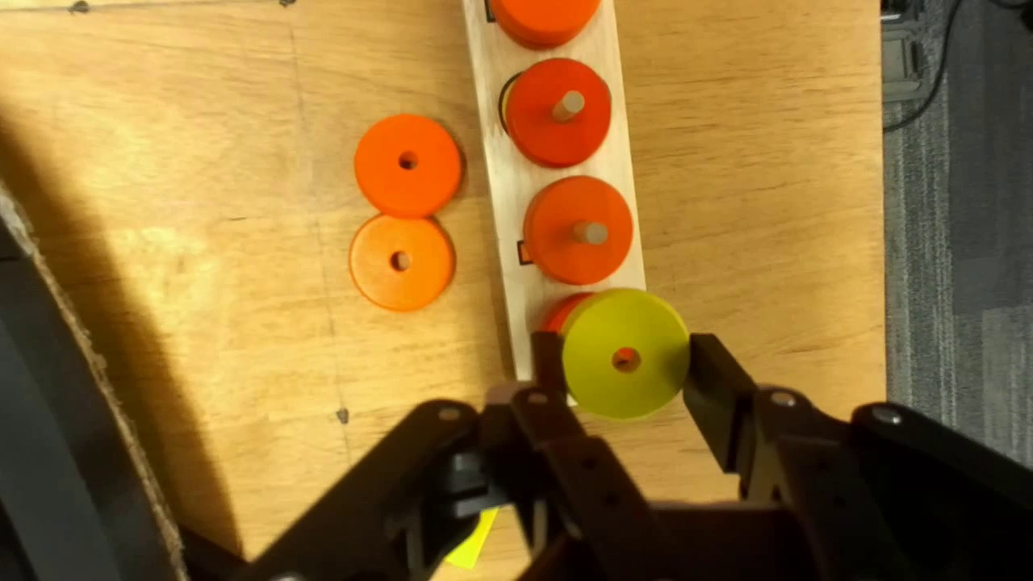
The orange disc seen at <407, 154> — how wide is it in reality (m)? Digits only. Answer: 0.037
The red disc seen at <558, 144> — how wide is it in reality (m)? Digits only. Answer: 0.036
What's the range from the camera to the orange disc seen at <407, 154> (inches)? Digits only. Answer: 8.2
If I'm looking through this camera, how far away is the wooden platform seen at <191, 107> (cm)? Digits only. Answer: 21.0
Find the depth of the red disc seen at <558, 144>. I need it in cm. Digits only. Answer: 19.8
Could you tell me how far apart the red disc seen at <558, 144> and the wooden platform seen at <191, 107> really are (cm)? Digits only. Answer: 13.0
